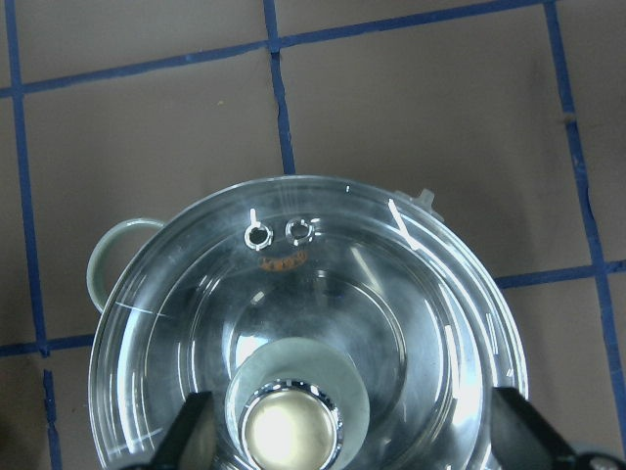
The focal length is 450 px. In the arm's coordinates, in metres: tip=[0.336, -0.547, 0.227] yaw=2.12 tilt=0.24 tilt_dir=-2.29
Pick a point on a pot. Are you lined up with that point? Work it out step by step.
Pot: pixel (348, 335)
Where the gripper would land: (349, 368)
Offset right in the image ≈ -0.001 m
Offset up in the image ≈ 0.002 m
Image right, in the arm's axes = (cos(yaw), sin(yaw)) = (cos(2.12), sin(2.12)) = (-0.522, 0.853)
Image up, in the arm's axes = (-sin(yaw), cos(yaw)) = (-0.853, -0.522)
Move = offset right × image right + offset up × image up = -0.001 × (-0.522, 0.853) + 0.002 × (-0.853, -0.522) = (-0.001, -0.002) m
New position = tip + move = (0.336, -0.547) + (-0.001, -0.002) = (0.335, -0.549) m
Length of the move = √((-0.001)² + (-0.002)²) = 0.002 m
Lined up (within 0.02 m)? 0.002 < 0.02, so yes
